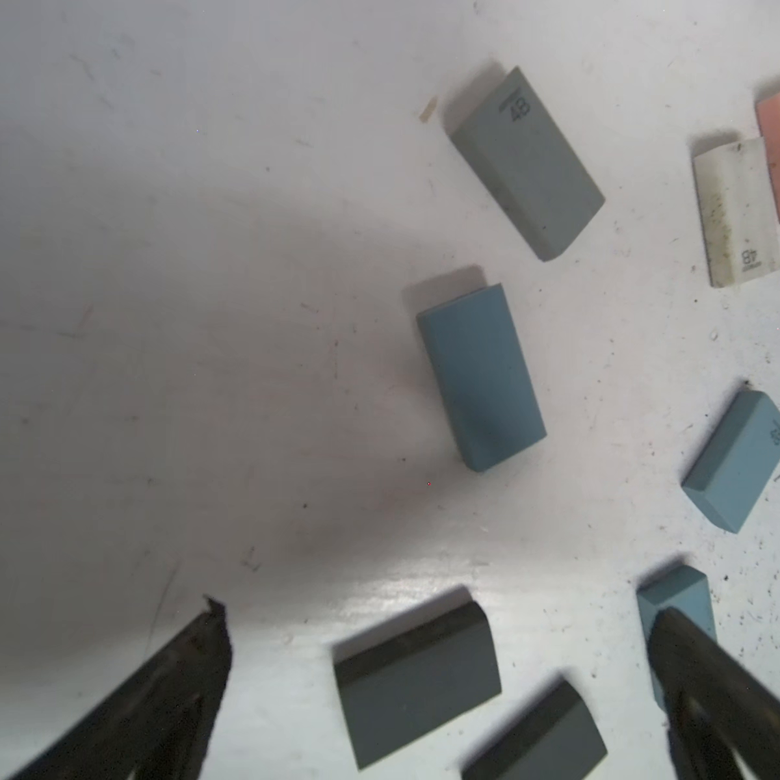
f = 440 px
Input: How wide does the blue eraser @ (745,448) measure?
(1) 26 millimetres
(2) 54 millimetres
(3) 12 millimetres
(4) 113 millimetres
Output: 1
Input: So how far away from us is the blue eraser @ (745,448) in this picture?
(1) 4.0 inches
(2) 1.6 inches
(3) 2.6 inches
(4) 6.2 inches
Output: 4
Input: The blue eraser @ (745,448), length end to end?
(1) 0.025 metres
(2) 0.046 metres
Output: 2
